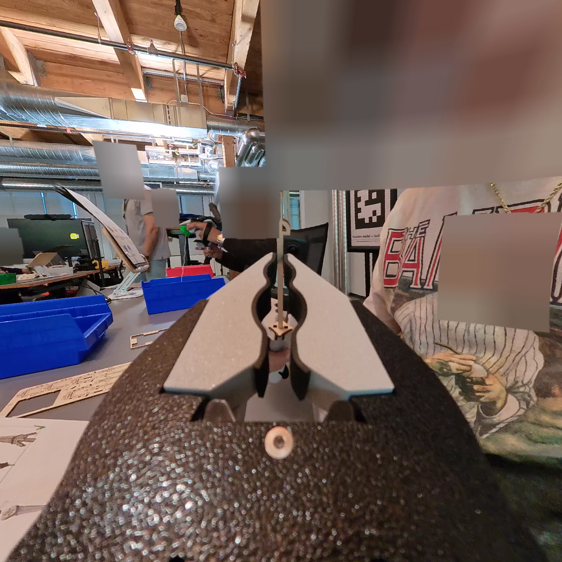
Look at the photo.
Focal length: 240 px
estimated depth of the spot at (50,100): 2.69 m
the spot at (1,444)/the spot at (131,212) closer to camera: the spot at (1,444)
spatial distance the spot at (50,100) to the spot at (1,444): 4.07 m
straight-line distance the spot at (248,100) to the spot at (171,81): 1.12 m
closest between the spot at (214,20) and the spot at (248,100): the spot at (214,20)
the spot at (171,81) camera distance: 3.47 m
